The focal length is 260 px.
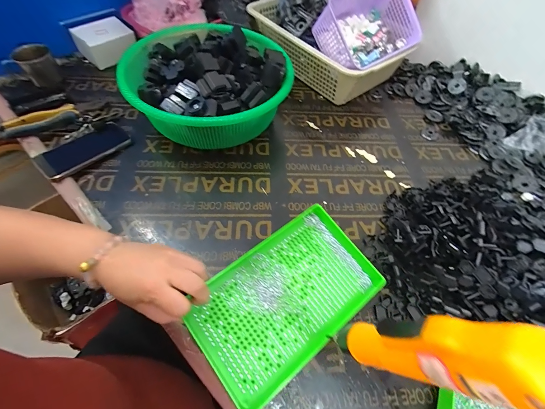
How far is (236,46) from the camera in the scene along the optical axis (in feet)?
1.789

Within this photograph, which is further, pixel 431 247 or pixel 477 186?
pixel 477 186

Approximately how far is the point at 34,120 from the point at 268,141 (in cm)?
47.0

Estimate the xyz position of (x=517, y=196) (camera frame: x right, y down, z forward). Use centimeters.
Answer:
(50.5, -1.7, 54.1)

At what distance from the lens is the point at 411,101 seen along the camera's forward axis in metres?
0.691

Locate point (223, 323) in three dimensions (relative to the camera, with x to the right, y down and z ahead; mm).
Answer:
(-63, 153, 338)

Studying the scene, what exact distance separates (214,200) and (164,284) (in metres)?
0.231

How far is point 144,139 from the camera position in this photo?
1.806 ft

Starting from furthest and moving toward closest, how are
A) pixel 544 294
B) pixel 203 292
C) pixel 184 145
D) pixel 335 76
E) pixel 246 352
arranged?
pixel 335 76, pixel 184 145, pixel 544 294, pixel 246 352, pixel 203 292

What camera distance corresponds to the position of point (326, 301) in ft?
1.217

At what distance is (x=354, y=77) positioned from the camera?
0.571 metres

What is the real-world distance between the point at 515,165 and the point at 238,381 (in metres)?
0.687

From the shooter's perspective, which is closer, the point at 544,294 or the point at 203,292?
the point at 203,292

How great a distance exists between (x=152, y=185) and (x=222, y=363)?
332 mm

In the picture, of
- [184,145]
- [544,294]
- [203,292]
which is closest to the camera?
[203,292]

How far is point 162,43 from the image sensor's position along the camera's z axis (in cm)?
54.0

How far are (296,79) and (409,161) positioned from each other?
0.363 m

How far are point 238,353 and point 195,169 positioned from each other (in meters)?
0.343

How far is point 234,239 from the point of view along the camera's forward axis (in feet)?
1.481

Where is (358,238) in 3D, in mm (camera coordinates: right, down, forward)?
(154, 61, 470)

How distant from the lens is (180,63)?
49.3 cm

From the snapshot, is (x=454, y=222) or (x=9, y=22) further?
(x=9, y=22)

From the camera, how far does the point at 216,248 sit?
438 mm
